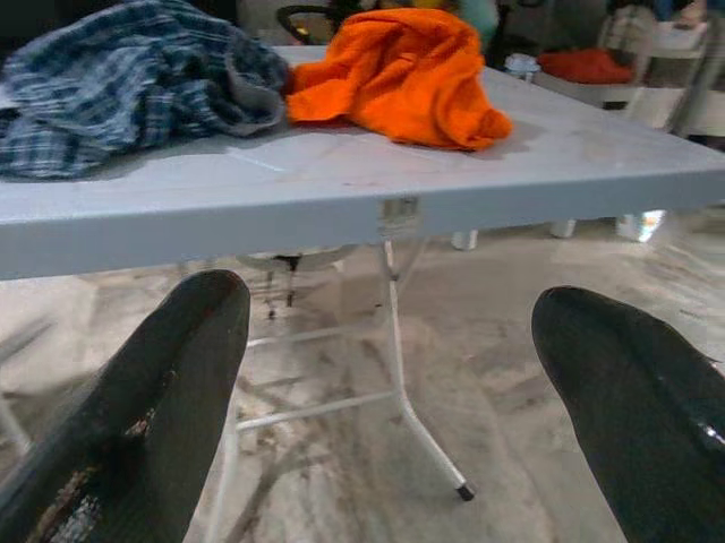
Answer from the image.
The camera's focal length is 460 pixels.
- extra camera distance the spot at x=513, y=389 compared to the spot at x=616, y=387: 105 centimetres.
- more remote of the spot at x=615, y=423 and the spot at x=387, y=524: The spot at x=387, y=524.
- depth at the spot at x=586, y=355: 8 centimetres.
